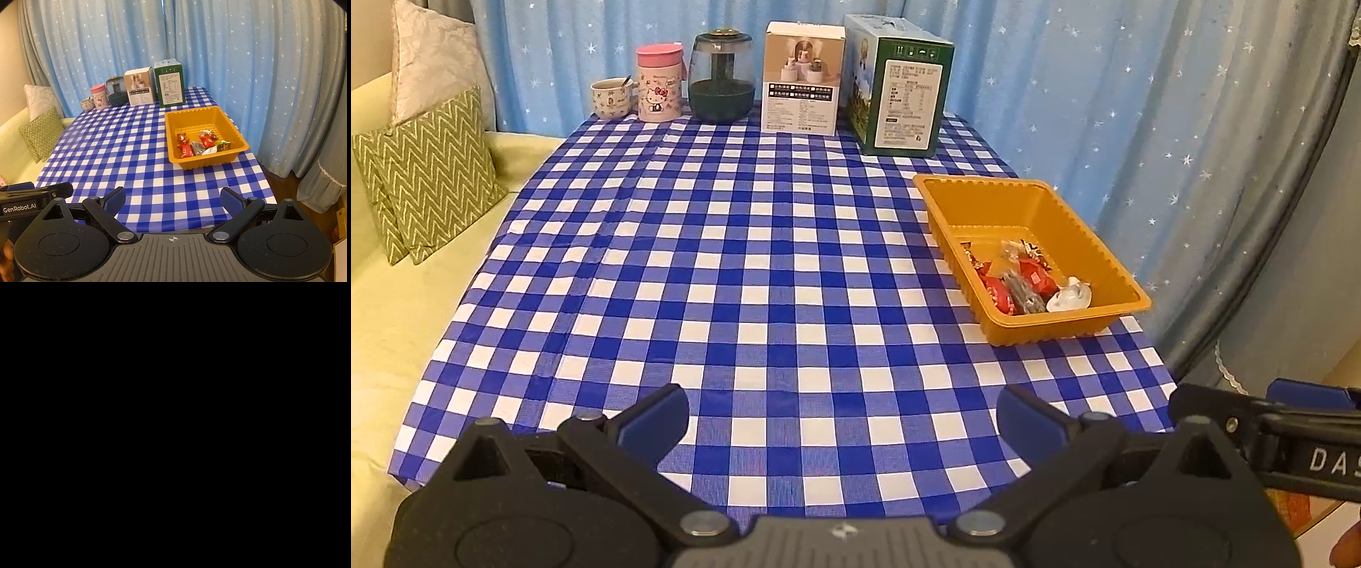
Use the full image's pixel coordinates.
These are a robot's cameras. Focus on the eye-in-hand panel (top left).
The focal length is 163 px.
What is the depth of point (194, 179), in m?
0.427
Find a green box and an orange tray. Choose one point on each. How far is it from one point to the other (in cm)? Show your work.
Green box: at (171, 86), depth ≈ 71.7 cm
Orange tray: at (236, 133), depth ≈ 45.6 cm
Difference across the image ≈ 31.5 cm
Depth difference = 71.7 − 45.6 = 26.1 cm
Straight-line distance = √(difference across the image² + depth difference²) = √(31.5² + 26.1²) = 40.9 cm
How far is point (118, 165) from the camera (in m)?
0.506
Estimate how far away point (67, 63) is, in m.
1.080
